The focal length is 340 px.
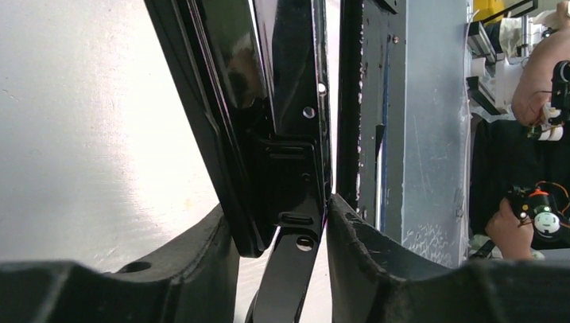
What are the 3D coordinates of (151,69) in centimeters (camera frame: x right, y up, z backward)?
(-6.8, 4.6, -17.4)

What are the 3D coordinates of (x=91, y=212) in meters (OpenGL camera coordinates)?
(-0.086, -0.023, -0.152)

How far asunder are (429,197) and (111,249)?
0.49 metres

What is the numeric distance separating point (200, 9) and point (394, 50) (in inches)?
15.25

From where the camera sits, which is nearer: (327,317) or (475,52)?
(327,317)

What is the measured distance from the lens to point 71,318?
34 mm

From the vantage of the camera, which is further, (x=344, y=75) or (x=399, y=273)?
(x=344, y=75)

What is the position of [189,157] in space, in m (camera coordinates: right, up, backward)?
(-0.053, 0.002, -0.192)

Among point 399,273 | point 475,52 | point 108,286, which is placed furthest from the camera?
point 475,52

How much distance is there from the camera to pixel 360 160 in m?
0.35

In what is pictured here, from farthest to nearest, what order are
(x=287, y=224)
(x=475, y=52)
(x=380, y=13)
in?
(x=475, y=52), (x=380, y=13), (x=287, y=224)

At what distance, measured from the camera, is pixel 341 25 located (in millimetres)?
331

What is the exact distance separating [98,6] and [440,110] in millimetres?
557

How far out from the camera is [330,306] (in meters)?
0.32

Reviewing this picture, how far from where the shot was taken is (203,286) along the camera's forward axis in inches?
2.80

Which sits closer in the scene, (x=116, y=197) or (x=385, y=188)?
(x=116, y=197)

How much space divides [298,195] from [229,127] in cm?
3.1

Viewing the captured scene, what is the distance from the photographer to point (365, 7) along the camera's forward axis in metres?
0.36

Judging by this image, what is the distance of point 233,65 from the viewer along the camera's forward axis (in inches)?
3.23

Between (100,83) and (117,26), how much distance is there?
29 millimetres

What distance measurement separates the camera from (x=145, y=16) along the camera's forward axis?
17.1 cm

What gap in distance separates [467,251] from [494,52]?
0.52 m

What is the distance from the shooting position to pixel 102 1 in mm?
154
